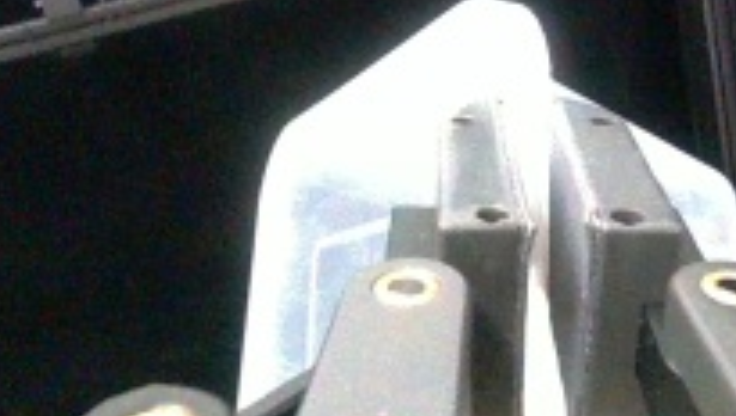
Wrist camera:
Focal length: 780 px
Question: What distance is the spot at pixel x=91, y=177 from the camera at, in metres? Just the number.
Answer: 1.18

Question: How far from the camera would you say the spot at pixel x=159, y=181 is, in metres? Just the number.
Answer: 1.21

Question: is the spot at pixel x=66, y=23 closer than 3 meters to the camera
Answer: yes

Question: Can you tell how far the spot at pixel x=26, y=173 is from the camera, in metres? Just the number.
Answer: 1.15

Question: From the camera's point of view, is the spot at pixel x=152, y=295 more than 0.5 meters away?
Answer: yes

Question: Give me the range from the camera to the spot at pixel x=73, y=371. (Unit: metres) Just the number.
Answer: 1.24

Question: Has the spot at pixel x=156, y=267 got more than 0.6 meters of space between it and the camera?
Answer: yes

